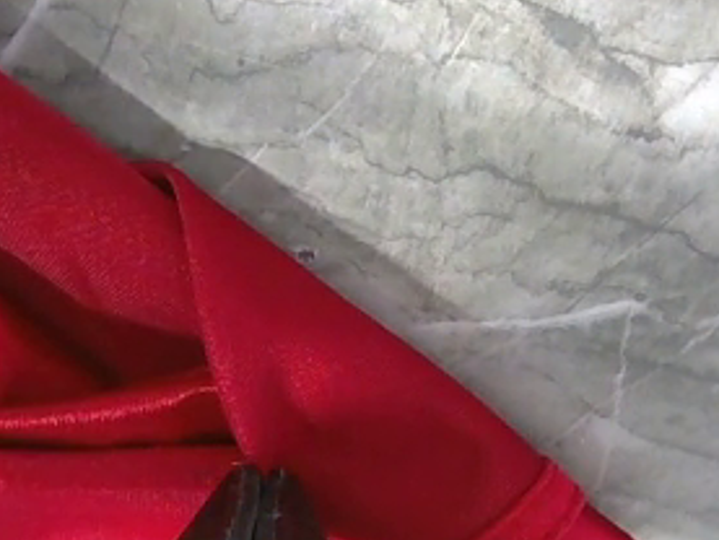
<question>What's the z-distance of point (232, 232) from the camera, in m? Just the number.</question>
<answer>0.139</answer>
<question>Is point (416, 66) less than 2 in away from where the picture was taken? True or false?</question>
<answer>false</answer>
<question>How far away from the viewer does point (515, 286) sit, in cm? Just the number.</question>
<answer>14.0</answer>
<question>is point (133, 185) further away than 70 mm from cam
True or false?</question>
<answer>true</answer>
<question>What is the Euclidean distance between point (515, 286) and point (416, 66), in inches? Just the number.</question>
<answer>1.3</answer>
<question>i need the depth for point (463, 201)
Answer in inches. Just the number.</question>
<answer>5.3</answer>
